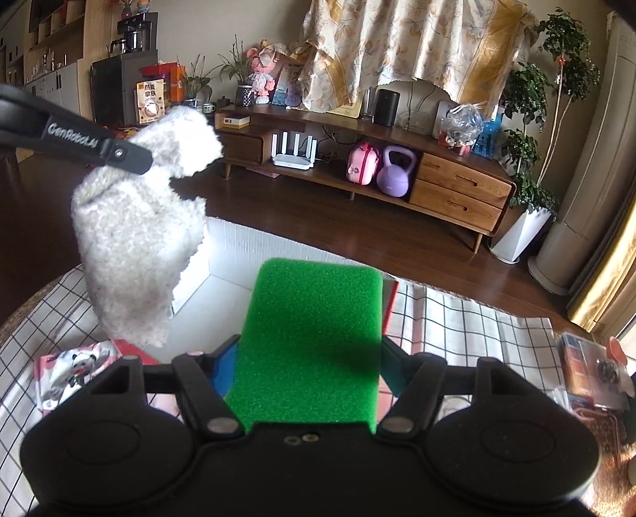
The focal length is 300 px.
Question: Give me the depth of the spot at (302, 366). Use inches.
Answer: 4.6

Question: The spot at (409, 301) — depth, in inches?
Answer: 18.4

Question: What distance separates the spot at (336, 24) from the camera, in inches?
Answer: 45.7

